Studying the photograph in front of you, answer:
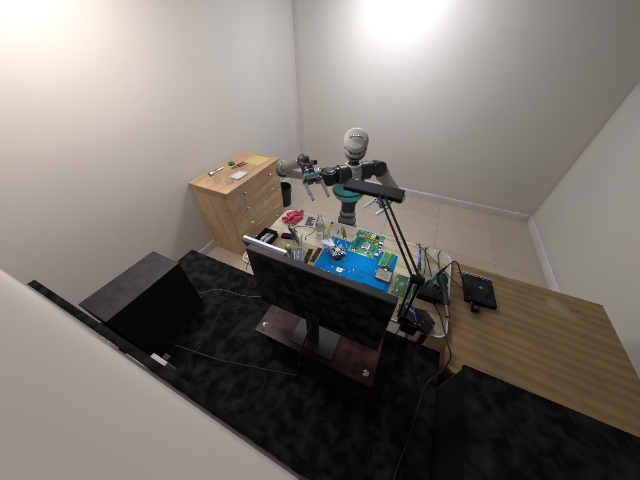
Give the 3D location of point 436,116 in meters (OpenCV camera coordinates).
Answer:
(1.354, -1.435, 2.634)

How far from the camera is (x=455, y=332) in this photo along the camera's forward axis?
3.630ft

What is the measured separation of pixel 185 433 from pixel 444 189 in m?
3.560

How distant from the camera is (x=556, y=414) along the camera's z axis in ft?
2.334

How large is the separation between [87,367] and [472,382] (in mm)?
1014

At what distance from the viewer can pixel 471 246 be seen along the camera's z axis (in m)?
2.577

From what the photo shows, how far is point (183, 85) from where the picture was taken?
1.759 metres

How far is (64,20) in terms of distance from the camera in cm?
114.9

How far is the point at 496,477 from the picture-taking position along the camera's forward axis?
2.004ft

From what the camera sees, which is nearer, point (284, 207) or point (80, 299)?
point (80, 299)

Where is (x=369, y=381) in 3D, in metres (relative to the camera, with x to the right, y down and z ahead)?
(0.190, 0.544, 0.872)

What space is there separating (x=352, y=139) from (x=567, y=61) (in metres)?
2.380

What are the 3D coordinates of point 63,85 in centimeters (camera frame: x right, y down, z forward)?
(-136.7, -82.4, 120.9)

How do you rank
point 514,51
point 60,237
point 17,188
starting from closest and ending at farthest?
point 17,188
point 60,237
point 514,51

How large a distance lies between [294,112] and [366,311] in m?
3.293

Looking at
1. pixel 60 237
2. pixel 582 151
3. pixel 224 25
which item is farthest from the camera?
pixel 582 151

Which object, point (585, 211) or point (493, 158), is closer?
point (585, 211)

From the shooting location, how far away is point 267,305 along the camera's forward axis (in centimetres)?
128.0

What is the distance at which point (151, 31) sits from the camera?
4.862ft

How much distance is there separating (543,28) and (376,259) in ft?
8.309

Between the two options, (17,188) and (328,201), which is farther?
(328,201)

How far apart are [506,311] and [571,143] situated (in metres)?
2.348

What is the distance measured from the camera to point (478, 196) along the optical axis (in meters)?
2.972
